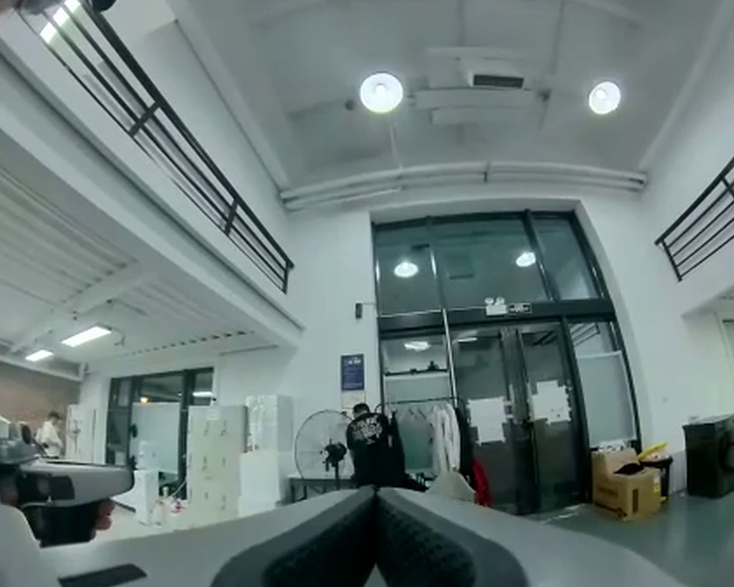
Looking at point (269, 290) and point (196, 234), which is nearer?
point (196, 234)

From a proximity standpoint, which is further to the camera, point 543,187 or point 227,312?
point 543,187

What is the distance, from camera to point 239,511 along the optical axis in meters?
2.123

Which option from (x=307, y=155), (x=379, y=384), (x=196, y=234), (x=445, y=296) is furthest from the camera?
(x=307, y=155)

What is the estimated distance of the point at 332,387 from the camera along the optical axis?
3.066m

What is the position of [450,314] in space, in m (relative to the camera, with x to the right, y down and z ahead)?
(1.129, 0.258, 3.484)

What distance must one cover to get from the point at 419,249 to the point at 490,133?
2.470 metres

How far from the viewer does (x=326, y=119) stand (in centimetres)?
408.7

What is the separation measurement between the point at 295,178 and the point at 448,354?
3815 mm

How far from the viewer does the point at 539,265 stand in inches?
146.88

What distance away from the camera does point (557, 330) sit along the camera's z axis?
317.4 centimetres

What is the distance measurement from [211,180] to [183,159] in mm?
416

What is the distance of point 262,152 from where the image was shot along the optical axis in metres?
3.707

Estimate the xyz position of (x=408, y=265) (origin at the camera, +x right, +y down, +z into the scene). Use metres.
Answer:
(0.636, -0.436, 4.093)

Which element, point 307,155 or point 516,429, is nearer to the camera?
point 516,429

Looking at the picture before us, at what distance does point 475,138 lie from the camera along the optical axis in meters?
4.282

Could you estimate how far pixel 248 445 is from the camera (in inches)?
101.70

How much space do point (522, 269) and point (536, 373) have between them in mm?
1642

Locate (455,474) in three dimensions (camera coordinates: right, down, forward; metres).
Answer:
(0.844, 1.658, 2.002)

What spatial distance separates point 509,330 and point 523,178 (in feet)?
8.360

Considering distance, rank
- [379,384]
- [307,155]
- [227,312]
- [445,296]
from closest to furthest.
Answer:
[227,312] < [379,384] < [445,296] < [307,155]

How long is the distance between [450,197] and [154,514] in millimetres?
6498

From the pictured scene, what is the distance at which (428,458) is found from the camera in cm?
264.0
